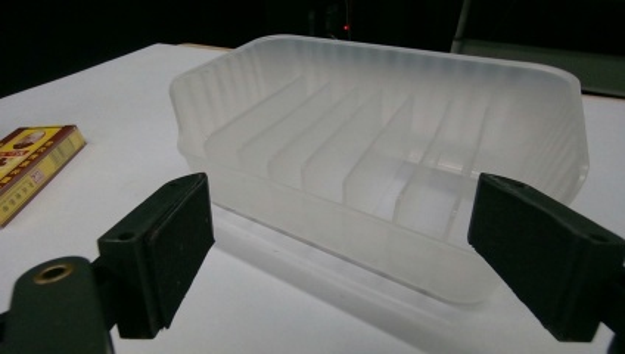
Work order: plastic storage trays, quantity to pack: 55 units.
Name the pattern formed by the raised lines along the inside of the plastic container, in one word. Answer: Ridges
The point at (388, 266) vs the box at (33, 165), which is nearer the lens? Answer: point at (388, 266)
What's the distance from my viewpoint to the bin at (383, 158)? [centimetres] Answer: 22.0
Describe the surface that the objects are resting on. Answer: The objects are resting on a plain white tabletop.
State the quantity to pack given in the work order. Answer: The quantity to pack is 55 units.
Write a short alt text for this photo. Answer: A translucent plastic container sits between two dark gripper fingers, with a small colourful box off to the left.
